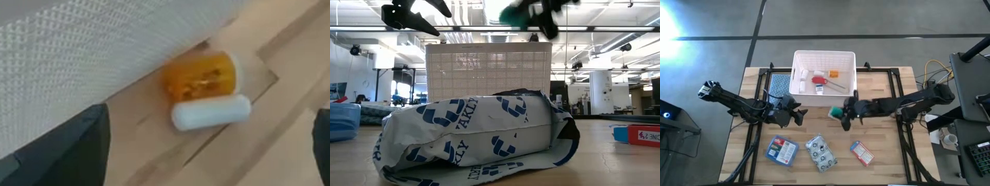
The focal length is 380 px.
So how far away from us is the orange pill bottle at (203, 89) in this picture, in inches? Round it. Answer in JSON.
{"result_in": 16}
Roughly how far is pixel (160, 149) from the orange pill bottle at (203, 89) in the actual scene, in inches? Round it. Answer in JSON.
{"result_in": 3}
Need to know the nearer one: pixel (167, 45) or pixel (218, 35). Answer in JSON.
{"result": "pixel (167, 45)"}
